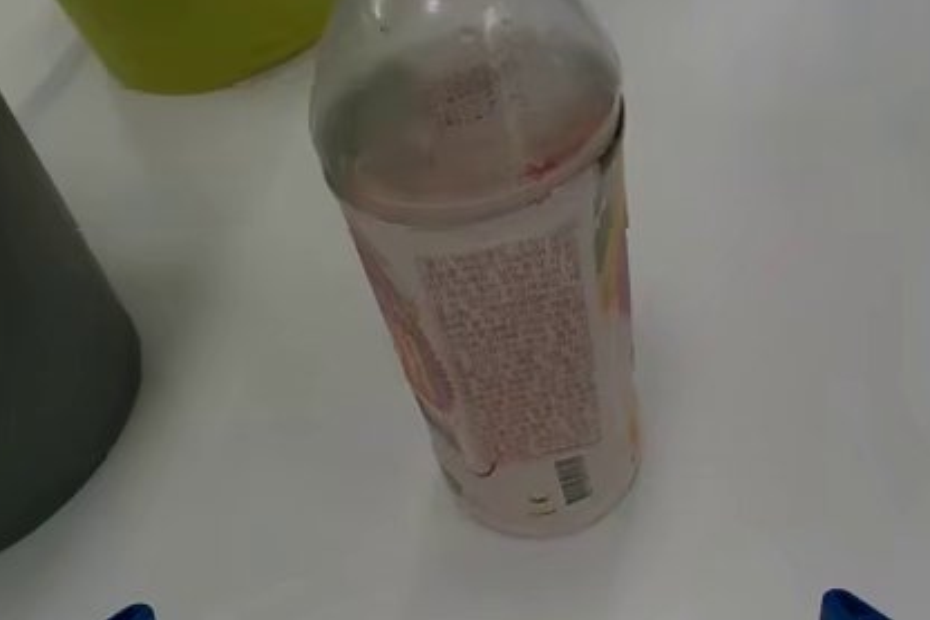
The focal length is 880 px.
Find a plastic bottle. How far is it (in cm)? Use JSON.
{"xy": [486, 207], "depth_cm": 17.5}
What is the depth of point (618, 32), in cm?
44.0
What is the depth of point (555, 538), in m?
0.288
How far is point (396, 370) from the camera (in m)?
0.340
